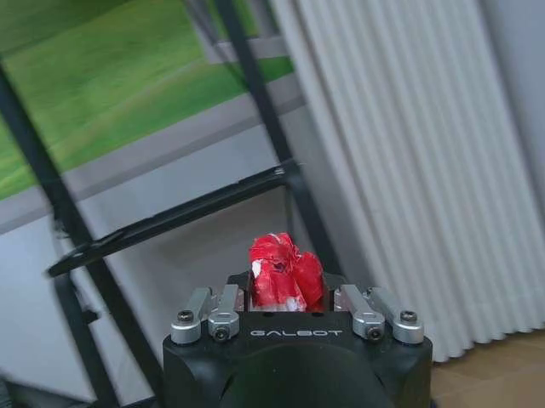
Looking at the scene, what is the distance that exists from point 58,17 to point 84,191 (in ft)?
1.426

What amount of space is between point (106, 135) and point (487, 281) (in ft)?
3.280

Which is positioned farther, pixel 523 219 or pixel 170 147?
pixel 170 147

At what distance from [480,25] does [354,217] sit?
0.454m

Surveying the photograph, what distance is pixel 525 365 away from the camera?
72.4 cm

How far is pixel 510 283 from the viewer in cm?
75.1

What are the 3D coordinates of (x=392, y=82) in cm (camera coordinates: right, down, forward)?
(25.5, -25.5, 68.3)

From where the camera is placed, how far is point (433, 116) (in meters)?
0.687

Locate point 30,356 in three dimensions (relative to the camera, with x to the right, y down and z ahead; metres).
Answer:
(-0.734, 0.465, 1.018)

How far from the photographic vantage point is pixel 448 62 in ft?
2.177

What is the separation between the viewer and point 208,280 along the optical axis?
94.5cm

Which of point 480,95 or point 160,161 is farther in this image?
point 160,161

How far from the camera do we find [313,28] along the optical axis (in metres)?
0.666

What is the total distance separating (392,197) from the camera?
0.723 meters

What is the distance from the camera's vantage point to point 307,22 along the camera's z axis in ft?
2.182

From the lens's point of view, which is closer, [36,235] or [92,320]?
[92,320]

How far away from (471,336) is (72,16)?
1.240 meters

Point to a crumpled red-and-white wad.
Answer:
[284,271]
